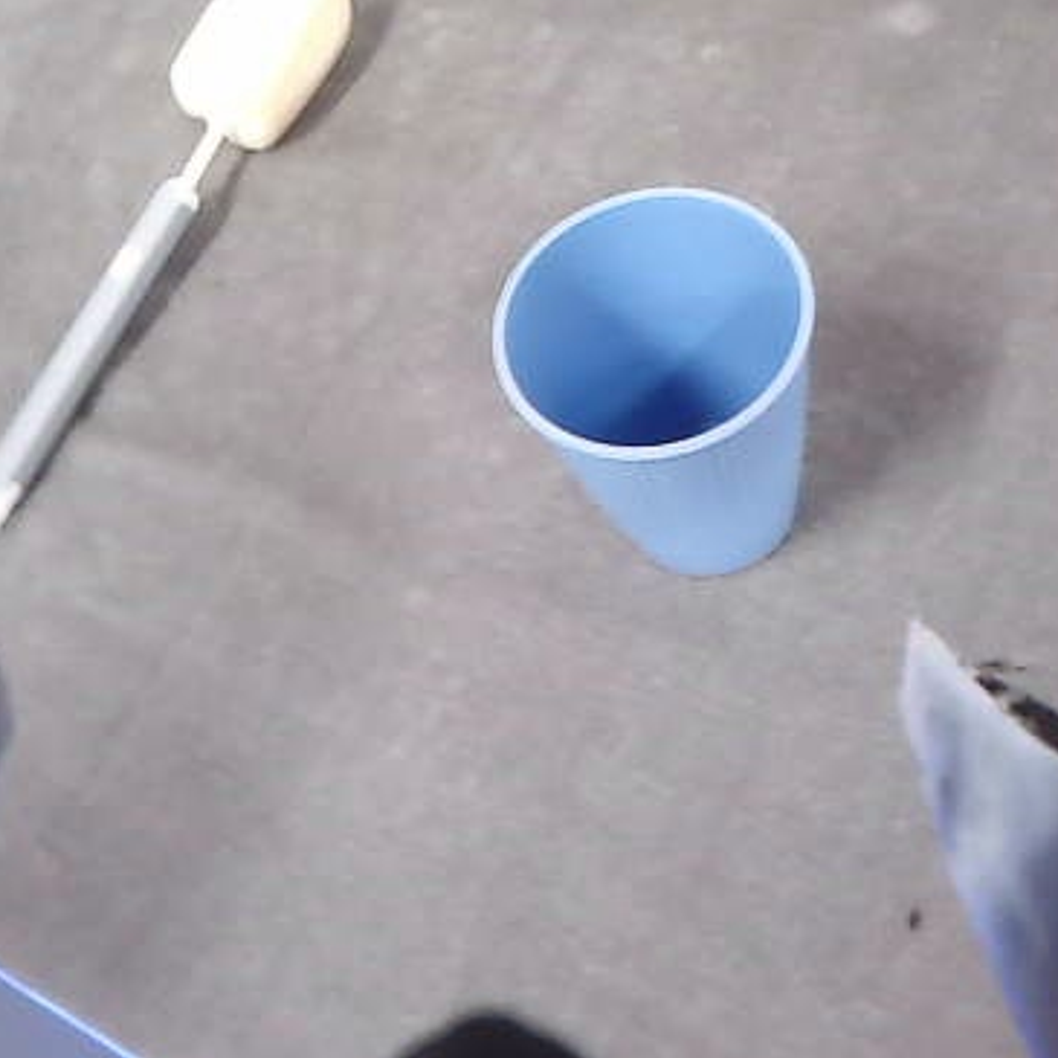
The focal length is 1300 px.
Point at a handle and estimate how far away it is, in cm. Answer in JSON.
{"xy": [71, 375], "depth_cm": 51.9}
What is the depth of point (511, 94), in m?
0.531
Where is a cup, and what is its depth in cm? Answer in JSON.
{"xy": [656, 317], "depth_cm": 39.1}
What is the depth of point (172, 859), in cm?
41.5
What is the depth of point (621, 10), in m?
0.535
